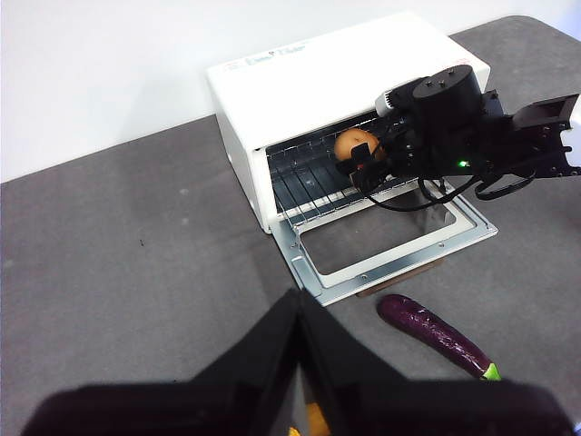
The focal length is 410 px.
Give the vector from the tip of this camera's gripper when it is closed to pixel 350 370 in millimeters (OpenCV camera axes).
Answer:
(10, 0, -42)

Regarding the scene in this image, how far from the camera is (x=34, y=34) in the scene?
0.65 m

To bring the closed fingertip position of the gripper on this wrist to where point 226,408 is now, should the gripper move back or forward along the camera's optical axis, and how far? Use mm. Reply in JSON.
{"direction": "back", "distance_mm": 70}

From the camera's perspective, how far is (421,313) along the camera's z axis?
52.1 centimetres

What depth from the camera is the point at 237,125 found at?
0.52 meters

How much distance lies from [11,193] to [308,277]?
24.03 inches

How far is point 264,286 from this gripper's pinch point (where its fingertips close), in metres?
0.49

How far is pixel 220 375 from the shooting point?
0.08m

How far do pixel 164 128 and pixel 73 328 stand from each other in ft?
1.46

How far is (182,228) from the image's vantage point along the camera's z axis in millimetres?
694

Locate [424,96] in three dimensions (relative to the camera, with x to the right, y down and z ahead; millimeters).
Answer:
(128, -123, 416)

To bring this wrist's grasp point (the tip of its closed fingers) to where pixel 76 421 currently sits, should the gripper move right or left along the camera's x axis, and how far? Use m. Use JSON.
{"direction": "left", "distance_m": 0.029}

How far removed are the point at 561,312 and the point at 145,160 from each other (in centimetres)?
73.9

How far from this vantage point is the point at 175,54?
2.514 feet

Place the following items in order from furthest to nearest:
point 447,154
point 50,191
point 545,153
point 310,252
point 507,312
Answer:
point 50,191 > point 310,252 > point 507,312 > point 447,154 > point 545,153

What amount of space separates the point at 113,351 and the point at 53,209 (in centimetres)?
32.8

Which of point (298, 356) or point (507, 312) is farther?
point (507, 312)

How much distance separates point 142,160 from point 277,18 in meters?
0.38

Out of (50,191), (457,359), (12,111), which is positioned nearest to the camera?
(457,359)

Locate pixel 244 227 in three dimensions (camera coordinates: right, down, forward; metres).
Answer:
(-0.088, 0.015, 0.685)

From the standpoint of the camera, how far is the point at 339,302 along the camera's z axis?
0.58 metres

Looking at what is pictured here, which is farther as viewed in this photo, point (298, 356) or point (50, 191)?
point (50, 191)

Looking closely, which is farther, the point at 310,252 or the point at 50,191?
the point at 50,191

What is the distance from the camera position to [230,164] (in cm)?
78.5

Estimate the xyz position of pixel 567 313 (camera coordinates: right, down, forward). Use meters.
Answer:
(0.357, 0.126, 0.546)

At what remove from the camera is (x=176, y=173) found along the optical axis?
2.559 feet

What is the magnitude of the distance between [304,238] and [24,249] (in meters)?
0.47
